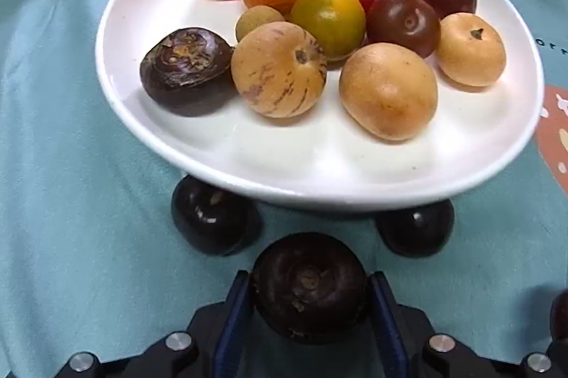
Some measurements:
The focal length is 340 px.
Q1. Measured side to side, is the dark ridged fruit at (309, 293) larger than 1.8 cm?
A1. Yes

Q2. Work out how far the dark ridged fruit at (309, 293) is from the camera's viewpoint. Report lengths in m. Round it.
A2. 0.11

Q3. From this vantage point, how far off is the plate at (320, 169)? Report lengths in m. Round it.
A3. 0.14

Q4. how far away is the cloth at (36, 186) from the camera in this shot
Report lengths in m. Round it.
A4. 0.13

